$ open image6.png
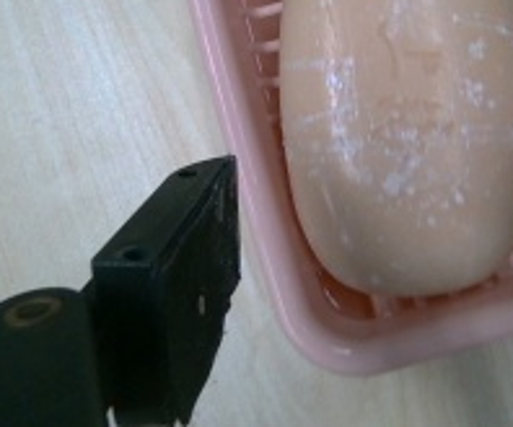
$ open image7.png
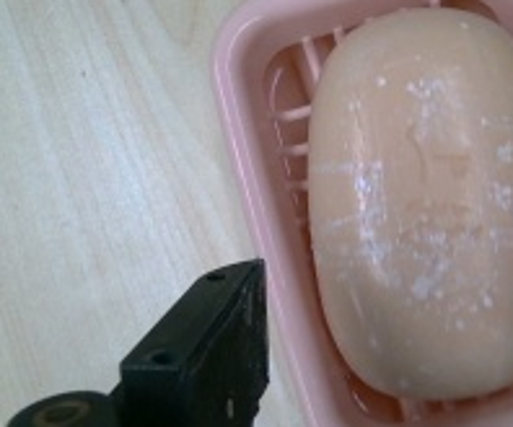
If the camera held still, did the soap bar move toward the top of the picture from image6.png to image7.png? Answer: no
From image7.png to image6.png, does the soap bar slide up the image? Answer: yes
